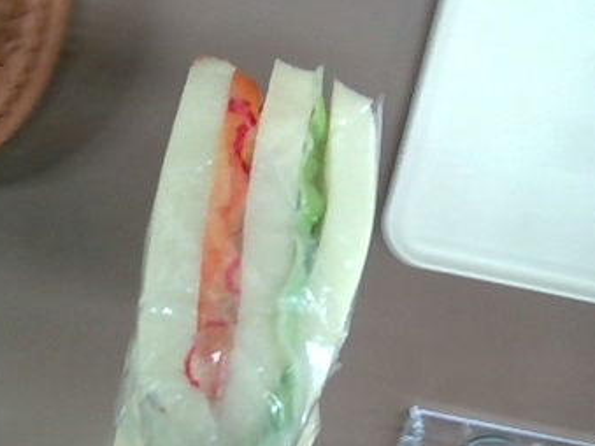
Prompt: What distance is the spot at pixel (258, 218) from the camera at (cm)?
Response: 17.5 centimetres

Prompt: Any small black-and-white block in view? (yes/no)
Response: no

